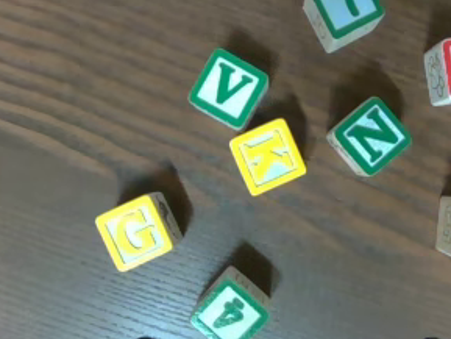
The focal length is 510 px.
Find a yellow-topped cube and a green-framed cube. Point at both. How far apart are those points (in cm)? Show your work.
Yellow-topped cube: at (264, 149), depth ≈ 24.9 cm
Green-framed cube: at (233, 85), depth ≈ 24.8 cm
Offset in the image plane ≈ 3.5 cm
Depth offset = 24.9 - 24.8 = 0.1 cm
Straight-line distance = √(offset in the image plane² + depth offset²) = √(3.5² + 0.1²) = 3.5 cm
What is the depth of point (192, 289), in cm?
28.2
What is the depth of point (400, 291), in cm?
28.6
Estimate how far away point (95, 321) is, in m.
0.282
